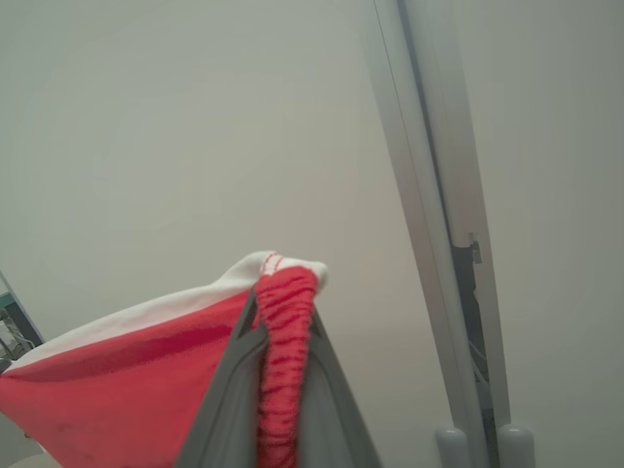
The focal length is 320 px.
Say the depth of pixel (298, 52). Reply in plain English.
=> Estimated at 331 millimetres.
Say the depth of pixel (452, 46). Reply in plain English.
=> Estimated at 296 millimetres.
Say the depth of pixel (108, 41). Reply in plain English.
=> Estimated at 382 millimetres.
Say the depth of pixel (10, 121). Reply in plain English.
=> Estimated at 483 millimetres.
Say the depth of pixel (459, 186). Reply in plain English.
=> Estimated at 340 millimetres.
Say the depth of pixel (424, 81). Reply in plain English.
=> Estimated at 315 millimetres.
